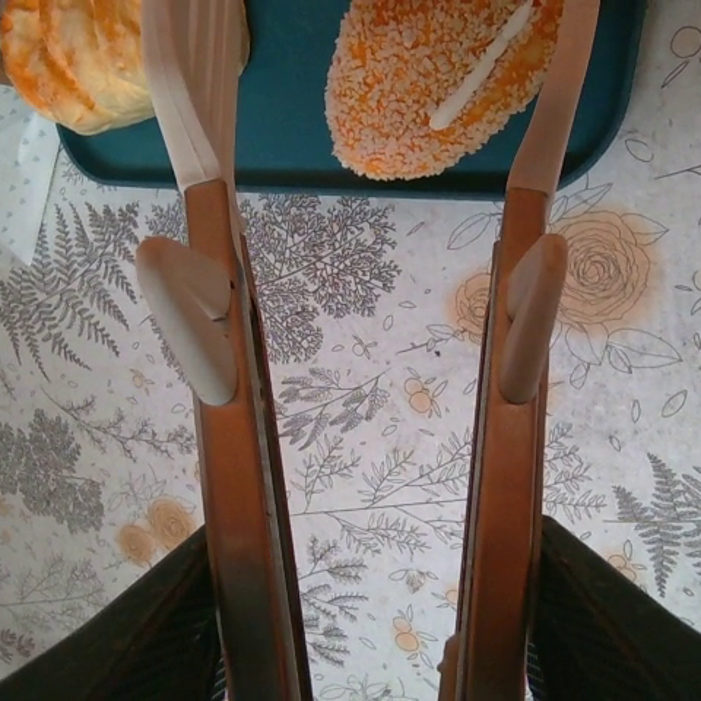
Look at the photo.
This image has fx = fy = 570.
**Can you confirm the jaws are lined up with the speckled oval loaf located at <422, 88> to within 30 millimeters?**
No.

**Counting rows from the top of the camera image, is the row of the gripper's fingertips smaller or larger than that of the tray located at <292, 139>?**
Larger.

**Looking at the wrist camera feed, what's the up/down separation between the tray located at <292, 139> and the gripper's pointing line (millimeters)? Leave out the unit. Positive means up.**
+45

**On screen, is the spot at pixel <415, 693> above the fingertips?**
No.

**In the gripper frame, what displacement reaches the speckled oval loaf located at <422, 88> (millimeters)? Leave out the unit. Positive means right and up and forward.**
(+15, +67, +115)

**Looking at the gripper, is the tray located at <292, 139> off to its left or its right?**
left

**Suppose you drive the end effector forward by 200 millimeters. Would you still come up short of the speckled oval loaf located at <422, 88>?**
No.

